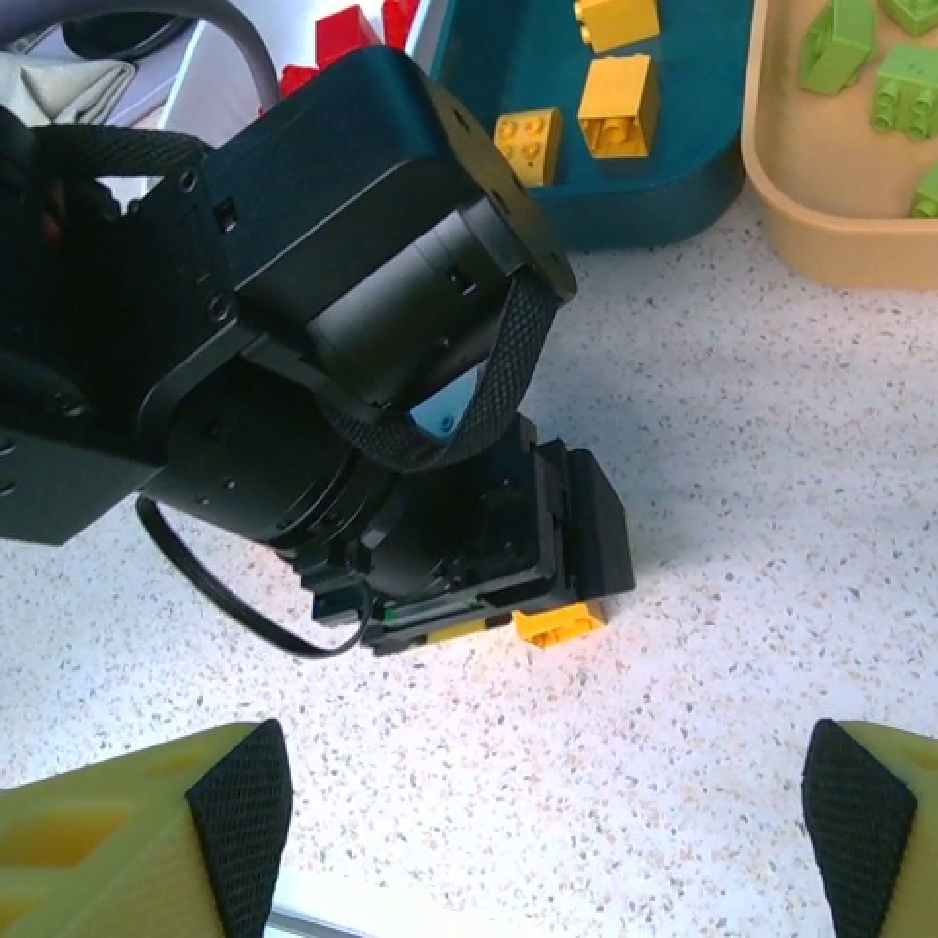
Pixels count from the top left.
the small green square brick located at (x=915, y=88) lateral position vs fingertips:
right by 6.6 inches
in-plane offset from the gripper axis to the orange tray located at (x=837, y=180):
right by 5.6 inches, up by 1.5 inches
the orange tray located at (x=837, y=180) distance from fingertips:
14.0 inches
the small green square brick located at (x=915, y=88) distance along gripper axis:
12.3 inches
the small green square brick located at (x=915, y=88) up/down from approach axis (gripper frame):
up by 3.1 inches
